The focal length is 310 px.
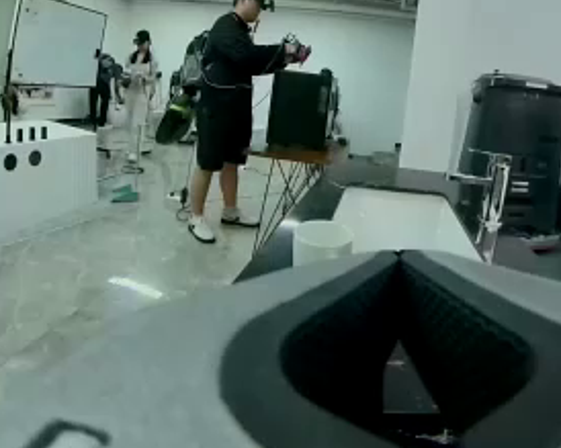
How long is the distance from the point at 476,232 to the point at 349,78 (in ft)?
13.529

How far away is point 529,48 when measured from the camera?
1503 mm

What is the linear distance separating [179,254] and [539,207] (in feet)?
7.776

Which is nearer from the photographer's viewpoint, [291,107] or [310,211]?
[310,211]

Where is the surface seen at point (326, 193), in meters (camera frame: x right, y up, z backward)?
(0.118, 0.078, -0.826)

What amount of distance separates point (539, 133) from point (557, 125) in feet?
0.456

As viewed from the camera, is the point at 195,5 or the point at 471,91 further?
the point at 195,5

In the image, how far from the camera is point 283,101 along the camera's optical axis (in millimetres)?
1926

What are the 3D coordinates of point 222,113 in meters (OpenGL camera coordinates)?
(-0.427, 0.723, -2.117)

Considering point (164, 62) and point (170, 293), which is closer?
point (170, 293)

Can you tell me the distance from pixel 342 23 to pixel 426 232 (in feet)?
14.297

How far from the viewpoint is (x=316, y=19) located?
3.961 metres

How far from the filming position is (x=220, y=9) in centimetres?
412.8

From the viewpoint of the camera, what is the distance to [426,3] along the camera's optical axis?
1.212 metres

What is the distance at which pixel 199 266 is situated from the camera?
2247 millimetres

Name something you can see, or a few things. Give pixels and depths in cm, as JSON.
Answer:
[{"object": "sink", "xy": [410, 217], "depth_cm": 74.7}, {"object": "mug", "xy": [322, 240], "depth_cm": 44.2}]

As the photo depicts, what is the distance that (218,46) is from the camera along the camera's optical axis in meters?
1.894

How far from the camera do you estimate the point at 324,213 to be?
27.79 inches
